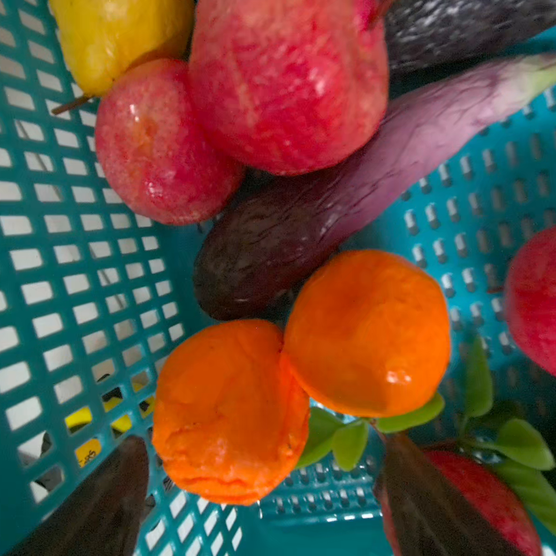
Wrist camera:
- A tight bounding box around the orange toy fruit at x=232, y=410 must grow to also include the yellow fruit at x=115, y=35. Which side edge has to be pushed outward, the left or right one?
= left
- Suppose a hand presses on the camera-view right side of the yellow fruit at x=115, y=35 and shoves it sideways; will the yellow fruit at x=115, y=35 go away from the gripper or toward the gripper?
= away from the gripper
